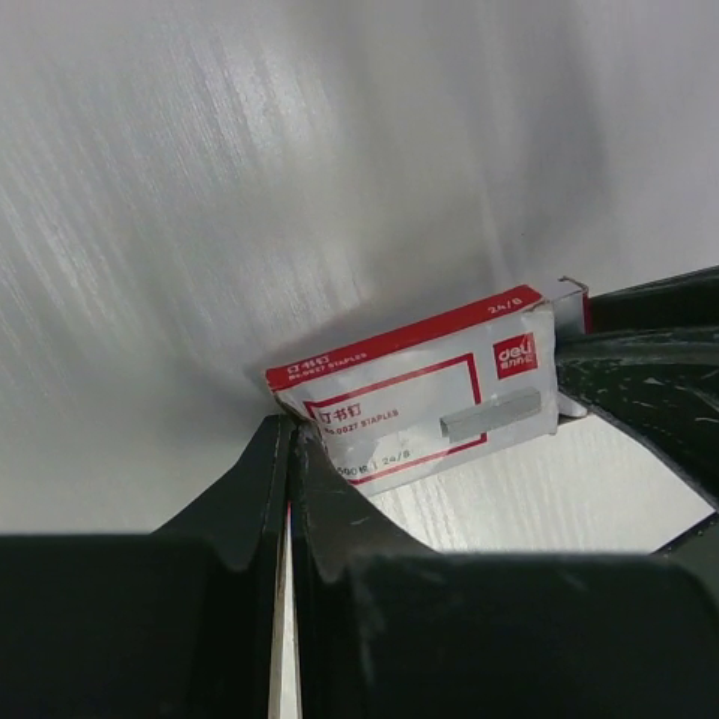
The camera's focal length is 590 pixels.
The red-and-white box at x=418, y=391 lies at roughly 13.7 cm from the camera.
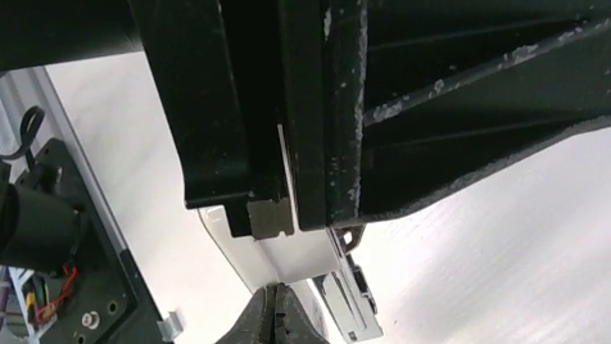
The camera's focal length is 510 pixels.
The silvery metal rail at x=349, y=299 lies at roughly 15.3 cm from the camera.
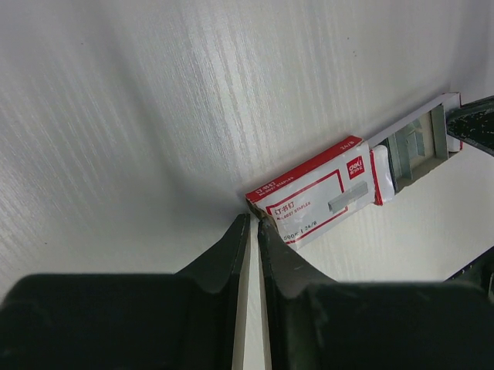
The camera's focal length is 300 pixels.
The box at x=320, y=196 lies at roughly 15.1 cm from the camera.
